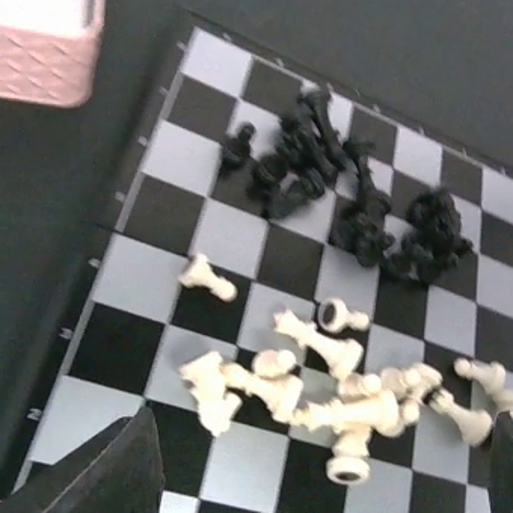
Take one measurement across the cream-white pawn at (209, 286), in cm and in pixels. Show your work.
True size ≈ 2.3 cm
Endpoints: (189, 265), (224, 301)
Size in pixels = √((224 - 189)² + (301 - 265)²) = 50 px
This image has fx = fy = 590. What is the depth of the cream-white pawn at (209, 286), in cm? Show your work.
Distance from the camera = focal length × true size / size in pixels = 590 × 2.3 / 50 = 27.1 cm
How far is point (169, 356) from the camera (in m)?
0.243
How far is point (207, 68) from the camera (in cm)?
30.8
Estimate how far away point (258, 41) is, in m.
0.332
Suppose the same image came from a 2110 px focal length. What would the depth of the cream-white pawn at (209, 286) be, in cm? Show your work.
Distance from the camera = focal length × true size / size in pixels = 2110 × 2.3 / 50 = 97.1 cm
